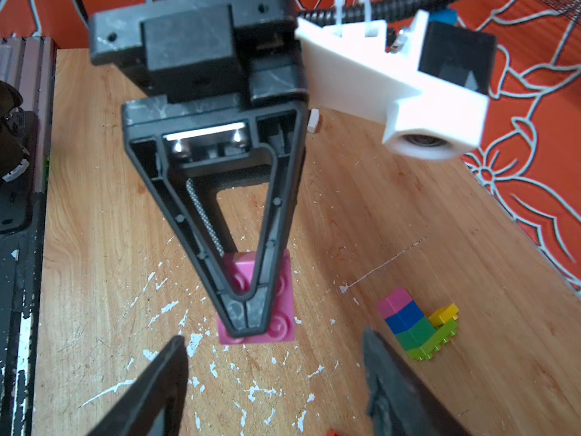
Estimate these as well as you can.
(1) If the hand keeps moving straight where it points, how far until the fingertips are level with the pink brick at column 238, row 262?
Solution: around 39 mm
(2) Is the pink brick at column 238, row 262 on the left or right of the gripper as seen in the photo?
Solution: left
